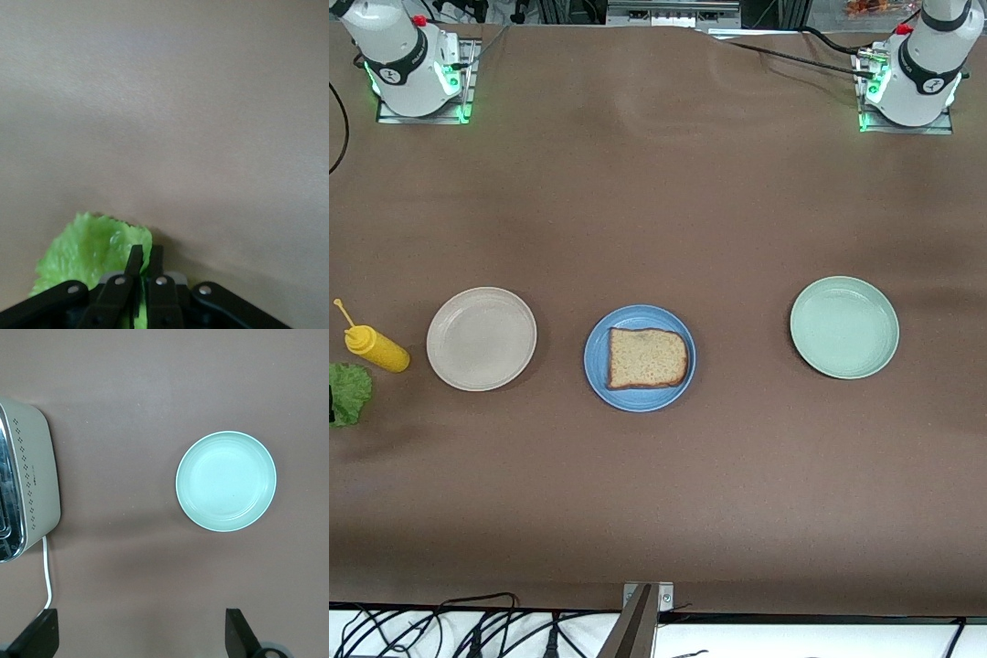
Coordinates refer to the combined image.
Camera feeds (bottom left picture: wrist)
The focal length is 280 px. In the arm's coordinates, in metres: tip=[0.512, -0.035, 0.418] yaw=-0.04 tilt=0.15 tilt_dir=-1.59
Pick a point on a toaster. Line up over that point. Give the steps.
Toaster: pixel (34, 475)
Spot straight below the gripper: (154, 488)
Gap right in the picture ≈ -0.188 m
Gap up in the picture ≈ 0.049 m
Picture right, in the arm's axes = (cos(yaw), sin(yaw)) = (cos(-0.04), sin(-0.04)) = (0.999, -0.040)
Picture up, in the arm's axes = (-sin(yaw), cos(yaw)) = (0.040, 0.999)
Move = gap right × picture right + gap up × picture up = -0.188 × (0.999, -0.040) + 0.049 × (0.040, 0.999) = (-0.186, 0.056) m
Goal = tip + move = (0.512, -0.035) + (-0.186, 0.056) = (0.326, 0.021) m
Length of the move = √((-0.186)² + 0.056²) = 0.194 m
Lined up before moving (within 0.02 m)? 0.194 ≥ 0.02, so no
